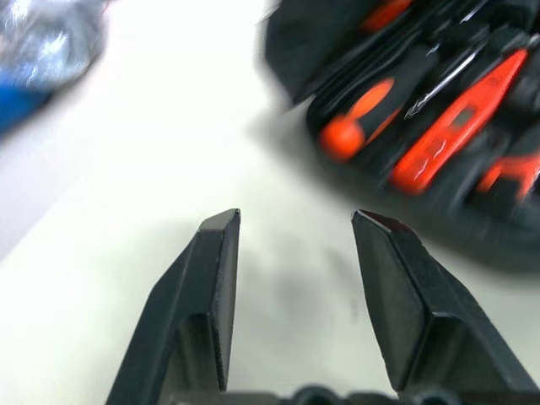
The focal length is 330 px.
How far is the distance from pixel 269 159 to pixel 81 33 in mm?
231

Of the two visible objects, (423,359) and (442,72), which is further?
(442,72)

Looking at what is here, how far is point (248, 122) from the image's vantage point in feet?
0.584

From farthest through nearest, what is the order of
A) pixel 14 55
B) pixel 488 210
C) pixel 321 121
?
pixel 14 55, pixel 321 121, pixel 488 210

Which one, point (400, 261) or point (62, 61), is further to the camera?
point (62, 61)

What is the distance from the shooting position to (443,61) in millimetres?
145

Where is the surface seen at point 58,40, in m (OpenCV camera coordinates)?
(-0.158, -0.124, 0.250)

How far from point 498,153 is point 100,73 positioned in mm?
264

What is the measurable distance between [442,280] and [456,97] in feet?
0.352

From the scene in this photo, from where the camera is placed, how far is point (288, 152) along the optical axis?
6.36 inches

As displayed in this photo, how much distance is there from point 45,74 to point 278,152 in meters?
0.212

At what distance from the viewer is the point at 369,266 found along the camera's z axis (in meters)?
0.088

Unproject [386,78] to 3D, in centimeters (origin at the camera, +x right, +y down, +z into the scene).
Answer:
(5.2, -5.6, 14.6)

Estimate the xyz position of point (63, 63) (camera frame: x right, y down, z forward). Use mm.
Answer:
(-163, -113, 264)

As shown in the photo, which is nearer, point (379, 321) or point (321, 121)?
point (379, 321)

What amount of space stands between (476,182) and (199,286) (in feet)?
0.375

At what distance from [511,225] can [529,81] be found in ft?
0.206

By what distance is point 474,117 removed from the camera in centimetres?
13.5

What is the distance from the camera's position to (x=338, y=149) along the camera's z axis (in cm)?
14.8

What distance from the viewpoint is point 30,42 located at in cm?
23.1

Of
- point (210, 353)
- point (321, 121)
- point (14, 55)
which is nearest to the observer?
point (210, 353)

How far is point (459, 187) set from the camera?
0.125m

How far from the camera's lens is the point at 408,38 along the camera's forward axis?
149 millimetres
